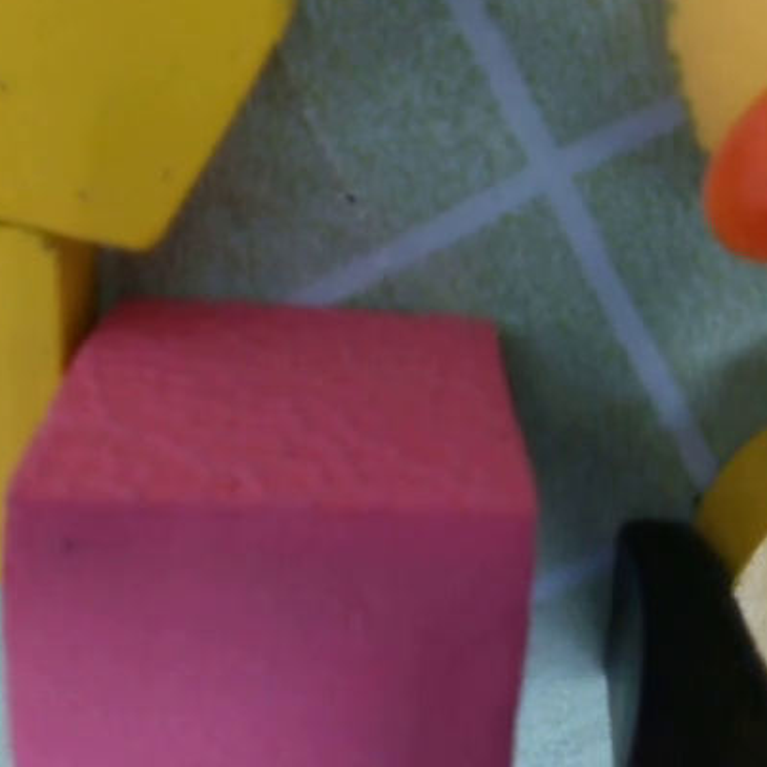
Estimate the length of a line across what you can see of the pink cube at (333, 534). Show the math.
True span ≈ 3.2 cm
Edges: (6, 534), (535, 534)
Apparent span = 535 − 6 = 529 px
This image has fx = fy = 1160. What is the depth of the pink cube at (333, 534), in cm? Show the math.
Depth = focal length × true span / apparent span = 1160 × 3.2 / 529 = 7.0 cm
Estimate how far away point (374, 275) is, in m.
0.10
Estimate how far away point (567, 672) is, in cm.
12.0
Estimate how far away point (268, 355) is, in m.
0.09
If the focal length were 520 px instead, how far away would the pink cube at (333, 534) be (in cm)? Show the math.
Depth = focal length × true span / apparent span = 520 × 3.2 / 529 = 3.1 cm
